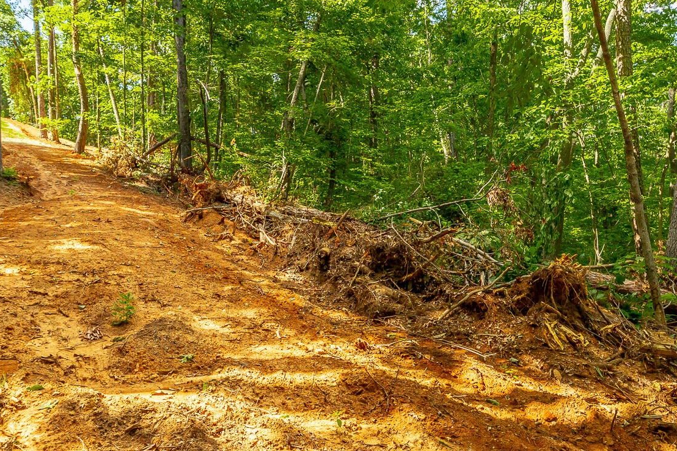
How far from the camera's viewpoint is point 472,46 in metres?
13.6

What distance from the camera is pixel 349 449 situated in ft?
8.86

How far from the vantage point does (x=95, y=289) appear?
4677 mm

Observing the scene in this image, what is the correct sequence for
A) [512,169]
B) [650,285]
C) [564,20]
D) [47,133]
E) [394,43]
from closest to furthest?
[650,285] < [512,169] < [564,20] < [394,43] < [47,133]

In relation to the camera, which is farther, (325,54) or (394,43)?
(394,43)

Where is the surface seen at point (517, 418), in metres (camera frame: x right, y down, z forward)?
(1.28, 1.40, 3.31)

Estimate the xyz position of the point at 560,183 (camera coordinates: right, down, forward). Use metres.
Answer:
(2.88, -0.55, 6.08)

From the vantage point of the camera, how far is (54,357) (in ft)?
11.1

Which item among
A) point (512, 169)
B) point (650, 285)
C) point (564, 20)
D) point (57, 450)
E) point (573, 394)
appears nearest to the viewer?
point (57, 450)

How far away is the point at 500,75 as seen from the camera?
1157 cm

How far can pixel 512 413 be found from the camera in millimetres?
3378

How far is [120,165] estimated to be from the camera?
13.4 m

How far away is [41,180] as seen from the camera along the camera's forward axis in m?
11.3

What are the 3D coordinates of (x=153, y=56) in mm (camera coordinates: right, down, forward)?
(-5810, -5252, 14027)

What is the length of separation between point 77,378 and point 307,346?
72.7 inches

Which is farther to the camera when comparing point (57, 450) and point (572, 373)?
point (572, 373)

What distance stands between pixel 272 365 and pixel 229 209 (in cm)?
595

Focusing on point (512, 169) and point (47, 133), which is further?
point (47, 133)

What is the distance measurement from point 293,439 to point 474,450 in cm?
114

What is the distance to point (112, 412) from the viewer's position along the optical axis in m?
2.73

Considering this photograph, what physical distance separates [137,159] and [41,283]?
9275 mm

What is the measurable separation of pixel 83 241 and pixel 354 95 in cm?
818

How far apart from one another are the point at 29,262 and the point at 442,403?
4953 millimetres
